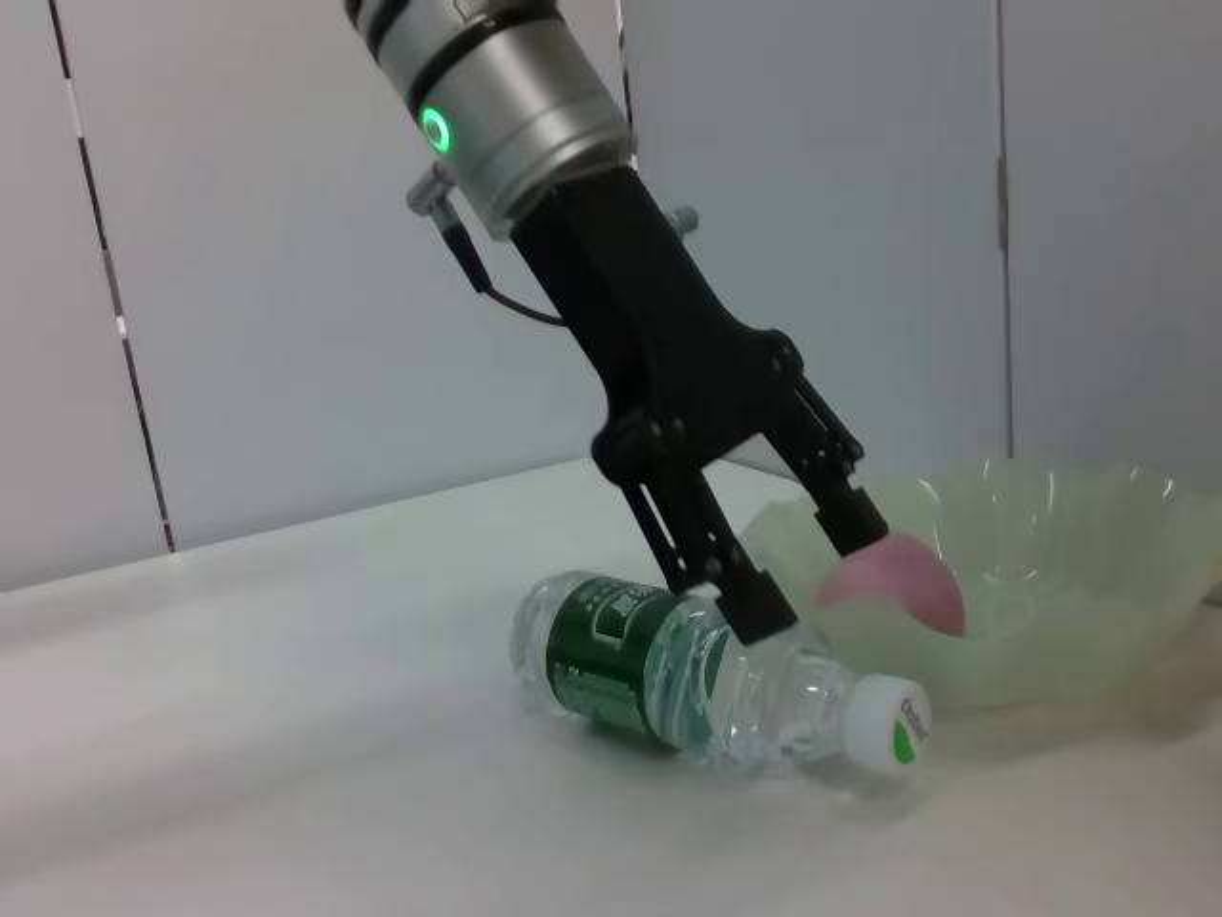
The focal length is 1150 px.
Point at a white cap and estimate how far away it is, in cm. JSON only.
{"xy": [888, 717], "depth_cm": 39.3}
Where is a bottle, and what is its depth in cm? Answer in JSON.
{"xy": [646, 660], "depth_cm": 43.9}
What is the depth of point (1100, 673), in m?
0.455
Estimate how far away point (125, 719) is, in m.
0.554
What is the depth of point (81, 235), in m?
0.775
